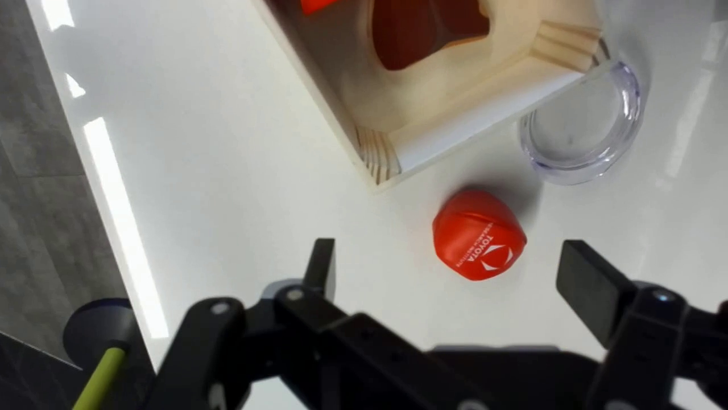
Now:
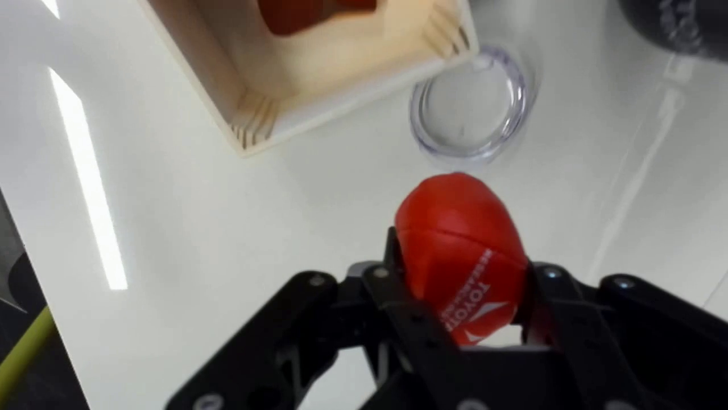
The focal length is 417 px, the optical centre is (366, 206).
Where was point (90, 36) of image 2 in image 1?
[206, 92]
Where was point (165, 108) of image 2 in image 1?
[275, 154]
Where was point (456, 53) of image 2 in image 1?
[596, 65]
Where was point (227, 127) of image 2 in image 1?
[362, 165]
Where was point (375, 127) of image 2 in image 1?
[481, 149]
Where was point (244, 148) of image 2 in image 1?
[378, 183]
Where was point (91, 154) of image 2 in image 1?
[202, 207]
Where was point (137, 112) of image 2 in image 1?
[248, 161]
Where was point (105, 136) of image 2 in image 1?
[217, 188]
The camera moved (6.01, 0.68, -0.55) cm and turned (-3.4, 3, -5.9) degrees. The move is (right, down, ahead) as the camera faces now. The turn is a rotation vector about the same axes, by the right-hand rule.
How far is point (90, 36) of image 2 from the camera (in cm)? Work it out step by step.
Match in image 1: (206, 92)
Lens distortion: small
Corrected for the turn = (206, 92) rotated by (3.4, -3, 5.9) degrees = (192, 44)
Disparity in x = 192 - 90 = 102 px
Pixels from centre = 192 - 366 = -174 px
Depth = (focal length * move right - pixels from centre * move ahead) / disparity = (417 * 6.01 - (-174) * (-0.55)) / 102 = (2506.17 - 95.7) / 102 = 2410.47 / 102 = 23.6 cm
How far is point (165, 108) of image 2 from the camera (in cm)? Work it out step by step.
Match in image 1: (275, 154)
Lens distortion: small
Corrected for the turn = (275, 154) rotated by (3.4, -3, 5.9) degrees = (258, 117)
Disparity in x = 258 - 165 = 93 px
Pixels from centre = 258 - 366 = -108 px
Depth = (focal length * move right - pixels from centre * move ahead) / disparity = (417 * 6.01 - (-108) * (-0.55)) / 93 = (2506.17 - 59.4) / 93 = 2446.77 / 93 = 26.3 cm
